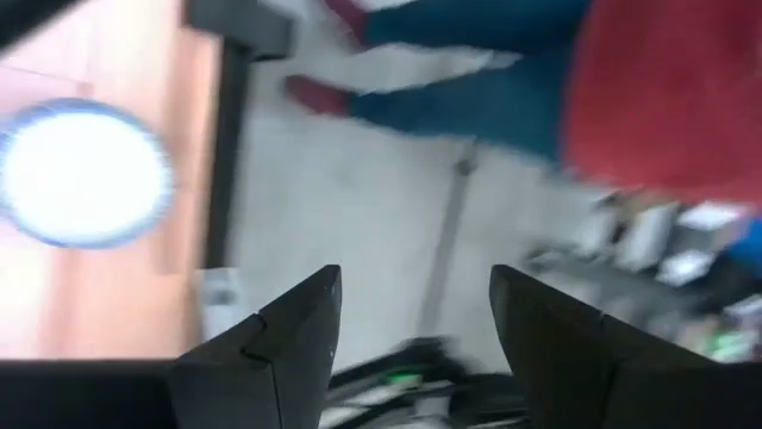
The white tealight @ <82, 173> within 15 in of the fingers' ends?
Yes
